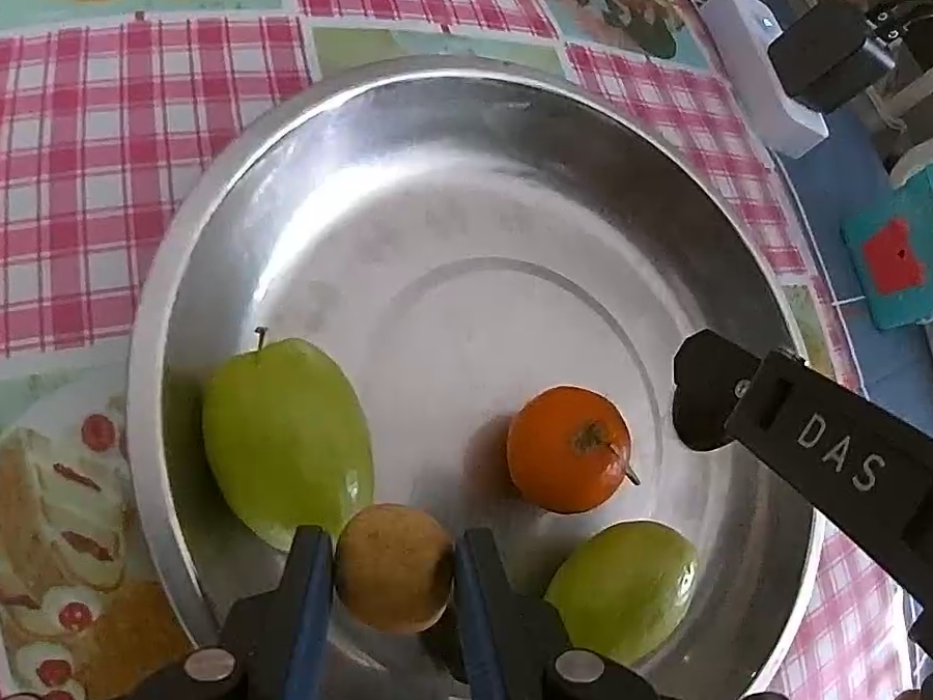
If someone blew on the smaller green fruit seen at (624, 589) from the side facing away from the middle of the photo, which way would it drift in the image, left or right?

left

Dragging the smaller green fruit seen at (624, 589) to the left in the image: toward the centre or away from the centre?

toward the centre

